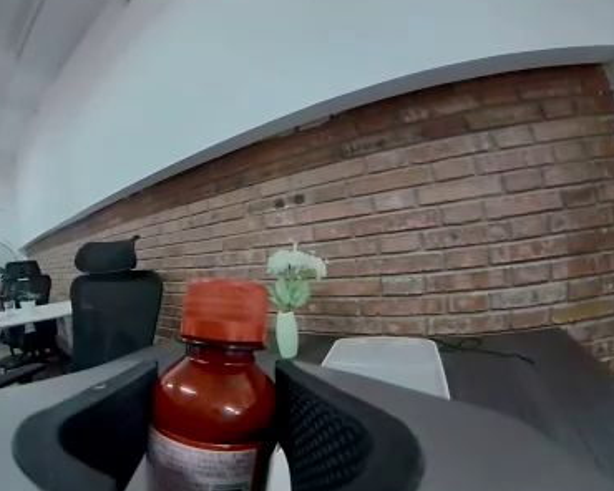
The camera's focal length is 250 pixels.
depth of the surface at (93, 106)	110.8 cm
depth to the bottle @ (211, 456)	6.0 cm
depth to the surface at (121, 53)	98.1 cm
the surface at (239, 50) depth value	72.6 cm
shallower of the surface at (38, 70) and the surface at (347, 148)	the surface at (347, 148)
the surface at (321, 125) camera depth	79.9 cm
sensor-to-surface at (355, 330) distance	80.3 cm
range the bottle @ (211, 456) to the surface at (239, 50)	101.8 cm
